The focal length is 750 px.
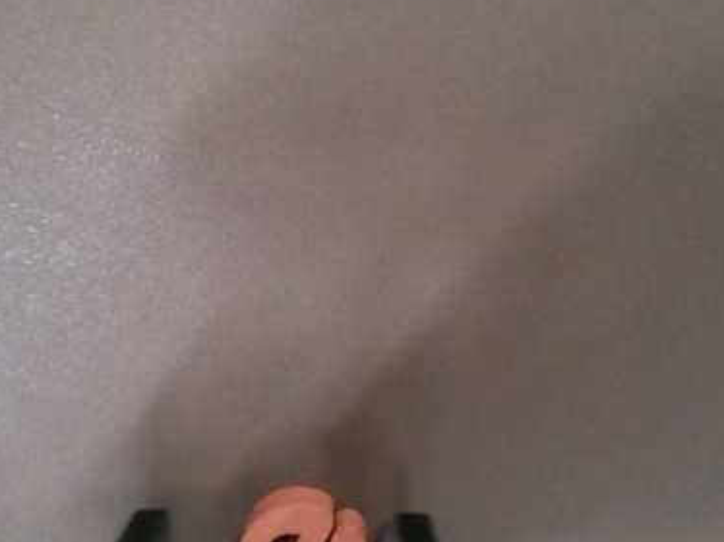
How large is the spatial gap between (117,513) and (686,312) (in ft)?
0.413

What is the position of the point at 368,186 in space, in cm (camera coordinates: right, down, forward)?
(0.1, -1.7, 14.8)

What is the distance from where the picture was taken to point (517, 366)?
0.154 meters

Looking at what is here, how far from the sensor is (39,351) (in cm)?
15.1

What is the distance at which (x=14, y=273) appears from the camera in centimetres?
14.9

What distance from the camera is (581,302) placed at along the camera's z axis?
0.501ft

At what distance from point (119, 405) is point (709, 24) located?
0.456ft

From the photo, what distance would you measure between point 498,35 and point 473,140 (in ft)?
0.066

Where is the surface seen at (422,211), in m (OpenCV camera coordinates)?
(0.012, -0.012, 0.149)

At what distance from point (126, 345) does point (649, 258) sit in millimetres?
107

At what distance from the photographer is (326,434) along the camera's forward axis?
15.6 centimetres

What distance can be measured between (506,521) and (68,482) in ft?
0.306

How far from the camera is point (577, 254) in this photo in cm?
15.1

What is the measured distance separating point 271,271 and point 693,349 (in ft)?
0.287

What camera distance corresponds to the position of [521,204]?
14.9 cm

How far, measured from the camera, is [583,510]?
0.524ft

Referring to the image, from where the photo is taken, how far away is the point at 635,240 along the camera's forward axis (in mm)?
151

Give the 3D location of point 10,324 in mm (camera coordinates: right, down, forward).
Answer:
(-72, 11, 150)
